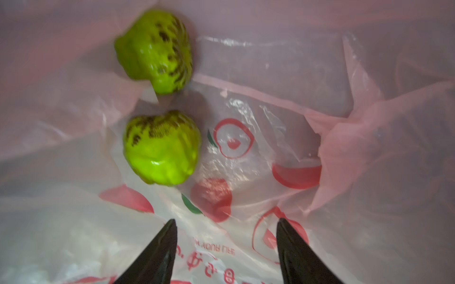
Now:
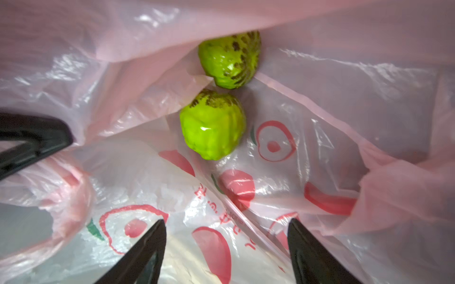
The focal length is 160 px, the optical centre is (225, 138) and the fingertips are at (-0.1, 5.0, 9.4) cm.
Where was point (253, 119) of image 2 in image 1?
[206, 122]
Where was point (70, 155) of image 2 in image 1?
out of view
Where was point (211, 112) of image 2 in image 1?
[159, 144]
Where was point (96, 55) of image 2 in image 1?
out of view
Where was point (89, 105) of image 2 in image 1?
out of view
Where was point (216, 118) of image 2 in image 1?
[166, 148]
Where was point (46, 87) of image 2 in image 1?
out of view
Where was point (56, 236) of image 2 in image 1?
out of view
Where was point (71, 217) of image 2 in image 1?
out of view
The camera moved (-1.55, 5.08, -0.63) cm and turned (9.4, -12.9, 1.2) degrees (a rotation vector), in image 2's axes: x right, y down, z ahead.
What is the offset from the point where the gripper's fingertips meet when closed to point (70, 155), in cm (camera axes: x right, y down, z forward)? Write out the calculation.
In image 1: out of view, so can't triangulate
Estimated depth ≈ 10.2 cm
Right of the camera = (x - centre x) × depth / focal length = (70 - 225) × 10.2 / 160 = -9.9 cm
Down from the camera = (y - centre y) × depth / focal length = (155 - 138) × 10.2 / 160 = 1.1 cm
Offset = (right, down, depth) - fingertips = (-9.9, 1.1, 10.2) - (-0.1, 5.0, 9.4) = (-9.8, -3.9, 0.8) cm
If I closed now, would that point be between the fingertips? no
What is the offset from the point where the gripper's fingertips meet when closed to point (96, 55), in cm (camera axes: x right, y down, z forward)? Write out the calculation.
In image 1: out of view, so can't triangulate
Estimated depth ≈ 7.5 cm
Right of the camera ≈ -6.0 cm
Down from the camera ≈ -3.6 cm
Offset = (right, down, depth) - fingertips = (-6.0, -3.6, 7.5) - (-0.1, 5.0, 9.4) = (-5.9, -8.6, -1.9) cm
If I closed now, would that point be between the fingertips? no
